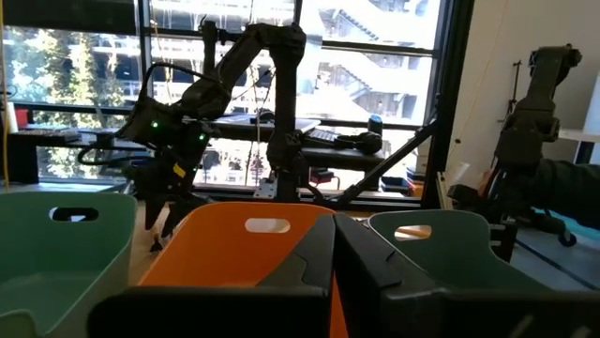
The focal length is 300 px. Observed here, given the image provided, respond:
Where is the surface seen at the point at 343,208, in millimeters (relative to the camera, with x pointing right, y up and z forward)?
(103, -93, 765)

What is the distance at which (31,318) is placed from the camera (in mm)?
204

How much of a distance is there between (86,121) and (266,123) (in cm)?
250.8

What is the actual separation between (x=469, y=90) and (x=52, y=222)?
3.412 meters

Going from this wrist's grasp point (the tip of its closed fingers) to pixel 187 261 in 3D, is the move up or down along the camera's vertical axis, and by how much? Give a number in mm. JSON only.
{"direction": "down", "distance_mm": 80}

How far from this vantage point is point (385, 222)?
409mm

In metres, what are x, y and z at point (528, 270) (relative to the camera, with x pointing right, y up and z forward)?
(1.721, -0.753, 2.291)

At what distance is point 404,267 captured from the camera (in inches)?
2.63

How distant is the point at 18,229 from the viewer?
0.398 metres

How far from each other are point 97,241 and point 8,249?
10.1 centimetres

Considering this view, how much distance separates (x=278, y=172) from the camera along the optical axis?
755mm

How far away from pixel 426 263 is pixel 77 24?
3454 millimetres

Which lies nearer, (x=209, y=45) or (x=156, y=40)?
(x=209, y=45)

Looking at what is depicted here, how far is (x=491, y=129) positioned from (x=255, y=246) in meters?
3.428

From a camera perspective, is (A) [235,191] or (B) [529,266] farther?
(B) [529,266]

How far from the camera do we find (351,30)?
290.9cm

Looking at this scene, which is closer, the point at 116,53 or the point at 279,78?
the point at 279,78

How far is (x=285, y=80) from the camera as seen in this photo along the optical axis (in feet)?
2.179

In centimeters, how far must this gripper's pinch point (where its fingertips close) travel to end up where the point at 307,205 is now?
30.9

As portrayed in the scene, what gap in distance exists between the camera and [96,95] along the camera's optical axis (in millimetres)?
2799

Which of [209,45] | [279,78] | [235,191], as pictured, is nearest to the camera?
[279,78]

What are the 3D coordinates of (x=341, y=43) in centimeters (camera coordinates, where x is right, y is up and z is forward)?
(37.6, 123.6, 291.8)

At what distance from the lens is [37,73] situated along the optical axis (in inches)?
106.57

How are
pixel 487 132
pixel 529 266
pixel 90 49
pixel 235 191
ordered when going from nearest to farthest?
pixel 235 191
pixel 529 266
pixel 90 49
pixel 487 132

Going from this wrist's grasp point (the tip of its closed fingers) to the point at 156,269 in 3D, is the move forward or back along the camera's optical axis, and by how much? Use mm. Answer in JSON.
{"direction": "forward", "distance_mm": 135}

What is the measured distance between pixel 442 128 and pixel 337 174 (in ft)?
1.794

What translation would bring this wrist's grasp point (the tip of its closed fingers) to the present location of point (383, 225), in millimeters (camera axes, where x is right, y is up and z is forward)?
(99, -53, 299)
